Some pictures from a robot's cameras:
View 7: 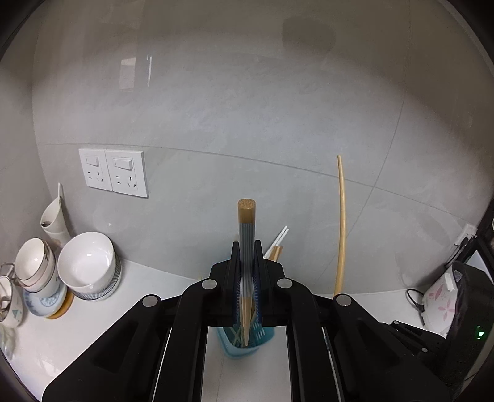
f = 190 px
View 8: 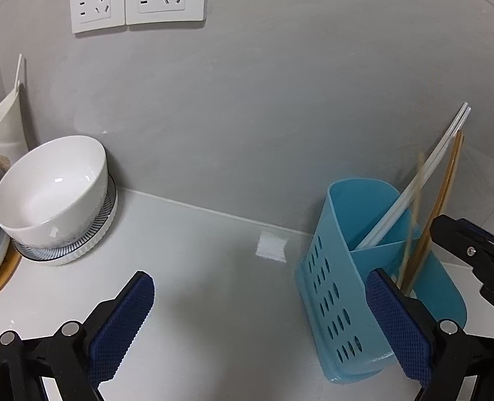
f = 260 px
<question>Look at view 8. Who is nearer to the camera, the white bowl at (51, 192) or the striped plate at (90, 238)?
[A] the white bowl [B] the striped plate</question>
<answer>B</answer>
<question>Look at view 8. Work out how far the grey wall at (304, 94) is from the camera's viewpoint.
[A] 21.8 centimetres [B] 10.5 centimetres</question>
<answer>A</answer>
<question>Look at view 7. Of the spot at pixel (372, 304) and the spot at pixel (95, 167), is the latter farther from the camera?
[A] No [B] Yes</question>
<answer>A</answer>
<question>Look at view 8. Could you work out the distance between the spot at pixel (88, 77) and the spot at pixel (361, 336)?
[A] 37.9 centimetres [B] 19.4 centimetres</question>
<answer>A</answer>
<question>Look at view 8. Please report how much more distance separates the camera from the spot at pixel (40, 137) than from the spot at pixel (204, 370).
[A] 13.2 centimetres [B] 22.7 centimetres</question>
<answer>A</answer>
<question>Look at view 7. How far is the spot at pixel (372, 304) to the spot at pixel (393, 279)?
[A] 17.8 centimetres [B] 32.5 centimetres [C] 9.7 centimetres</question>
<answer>C</answer>
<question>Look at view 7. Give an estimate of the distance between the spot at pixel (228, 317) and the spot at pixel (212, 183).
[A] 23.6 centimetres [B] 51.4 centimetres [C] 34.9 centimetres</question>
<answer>A</answer>
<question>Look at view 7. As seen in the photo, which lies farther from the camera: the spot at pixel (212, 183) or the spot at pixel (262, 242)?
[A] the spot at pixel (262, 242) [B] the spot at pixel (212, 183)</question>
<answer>A</answer>
